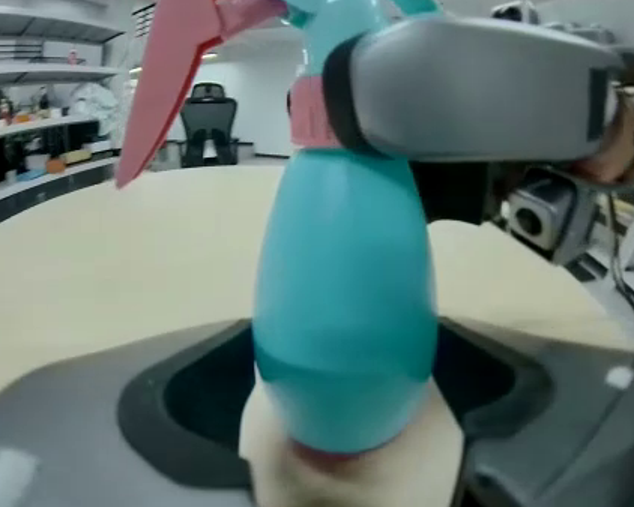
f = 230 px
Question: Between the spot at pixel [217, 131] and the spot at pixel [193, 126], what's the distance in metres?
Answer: 0.22

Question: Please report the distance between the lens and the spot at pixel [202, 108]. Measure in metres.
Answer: 1.58

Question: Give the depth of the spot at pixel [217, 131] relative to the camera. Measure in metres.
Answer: 1.78

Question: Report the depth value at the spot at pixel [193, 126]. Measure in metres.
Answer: 1.66

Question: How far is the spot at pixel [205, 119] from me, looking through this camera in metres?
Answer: 1.66

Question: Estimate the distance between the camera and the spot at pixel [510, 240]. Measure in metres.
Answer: 0.30

